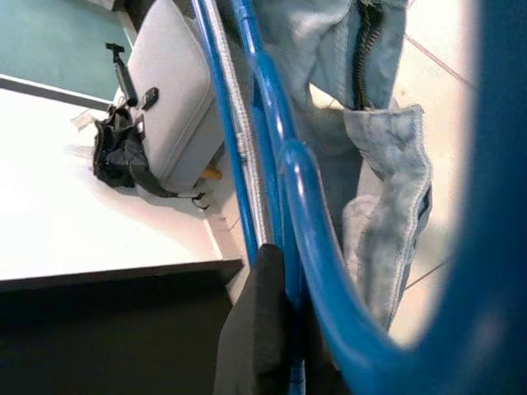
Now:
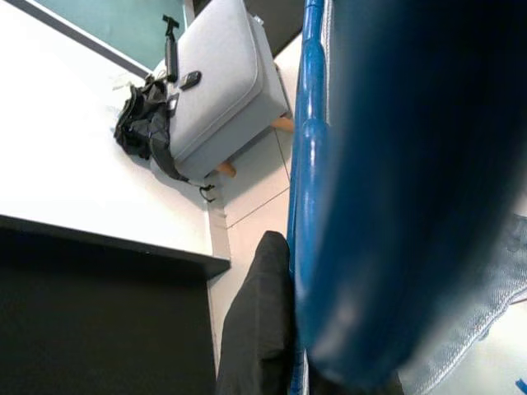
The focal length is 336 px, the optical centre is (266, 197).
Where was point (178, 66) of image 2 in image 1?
[134, 88]
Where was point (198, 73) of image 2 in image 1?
[155, 89]
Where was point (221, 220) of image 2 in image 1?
[222, 223]
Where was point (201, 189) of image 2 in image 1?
[193, 200]
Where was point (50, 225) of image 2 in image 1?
[58, 276]
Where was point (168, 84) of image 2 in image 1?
[130, 108]
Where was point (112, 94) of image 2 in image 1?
[79, 135]
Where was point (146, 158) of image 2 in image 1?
[132, 186]
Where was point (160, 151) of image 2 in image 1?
[142, 174]
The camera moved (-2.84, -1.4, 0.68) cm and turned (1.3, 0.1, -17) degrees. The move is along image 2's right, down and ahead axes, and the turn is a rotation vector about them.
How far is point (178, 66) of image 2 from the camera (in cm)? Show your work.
Match in image 1: (134, 88)
Lens distortion: small
With the camera's turn undone = (134, 88) rotated by (-1.3, -0.1, 17) degrees = (171, 63)
Disparity in x = 171 - 178 = -7 px, too small to triangulate
Depth ≈ 118.6 cm
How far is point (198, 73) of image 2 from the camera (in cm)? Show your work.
Match in image 1: (155, 89)
Lens distortion: small
With the camera's turn undone = (155, 89) rotated by (-1.3, -0.1, 17) degrees = (190, 70)
Disparity in x = 190 - 198 = -8 px, too small to triangulate
Depth ≈ 104.8 cm
